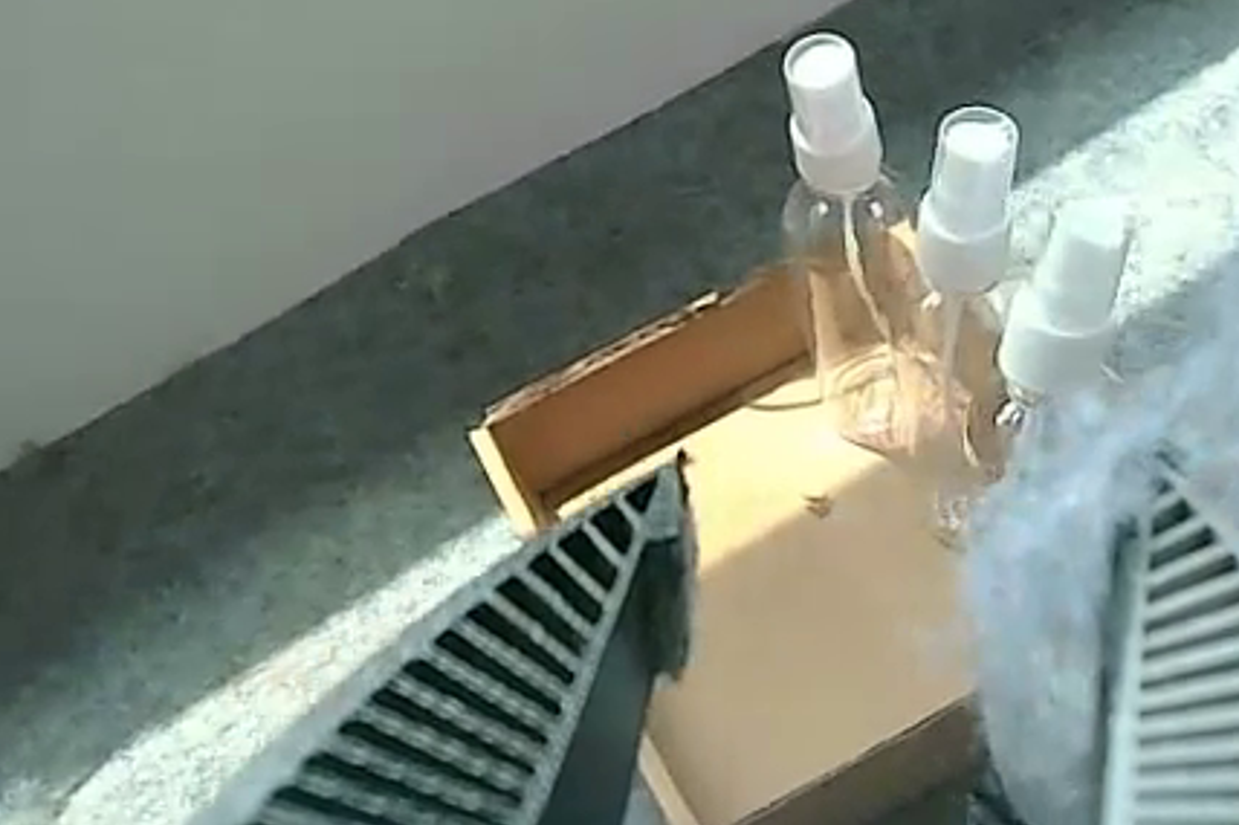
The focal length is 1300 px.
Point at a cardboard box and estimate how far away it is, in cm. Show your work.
Position in the image: (817, 716)
Edges: (632, 337), (879, 815)
Size in the image = √((879 − 632)² + (815 − 337)²) = 538 px
Real size ≈ 15.0 cm
Distance from the camera = focal length × real size / size in the image = 1300 × 15.0 / 538 = 36.2 cm
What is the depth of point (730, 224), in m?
0.454
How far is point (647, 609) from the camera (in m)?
0.121
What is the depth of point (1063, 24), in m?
0.496
